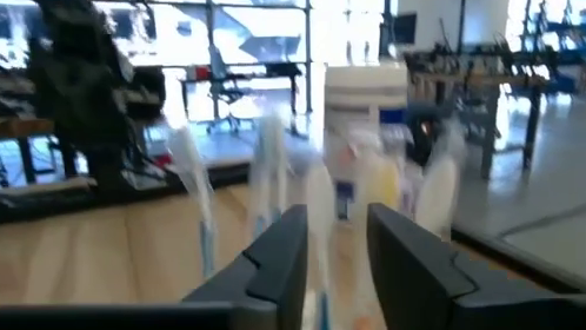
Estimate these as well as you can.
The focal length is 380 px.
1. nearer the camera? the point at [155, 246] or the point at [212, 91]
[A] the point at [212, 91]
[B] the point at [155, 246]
[B] the point at [155, 246]
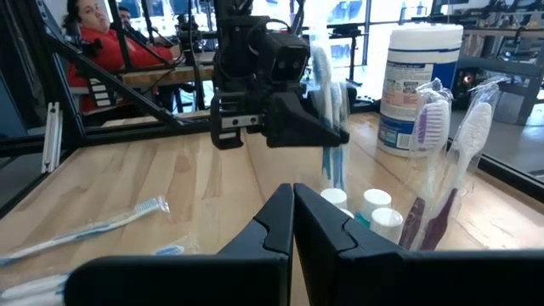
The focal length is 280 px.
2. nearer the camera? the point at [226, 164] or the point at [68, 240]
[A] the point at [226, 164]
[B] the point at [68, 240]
[B] the point at [68, 240]
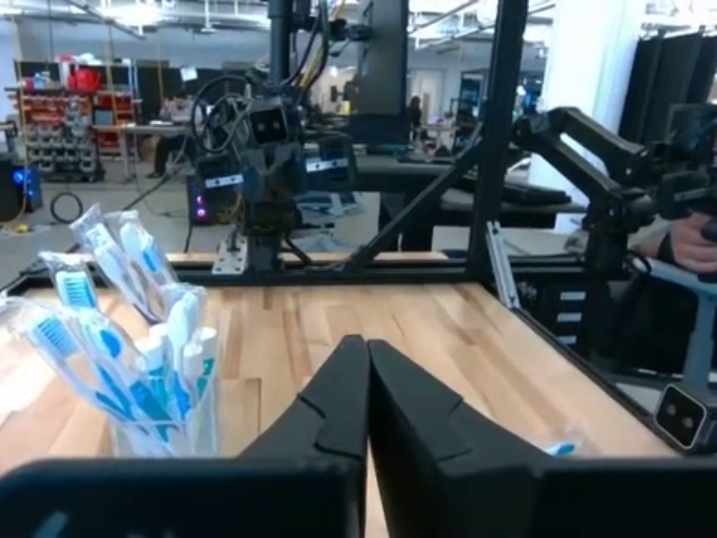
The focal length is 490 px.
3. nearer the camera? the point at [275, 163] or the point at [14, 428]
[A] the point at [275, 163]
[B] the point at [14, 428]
[B] the point at [14, 428]
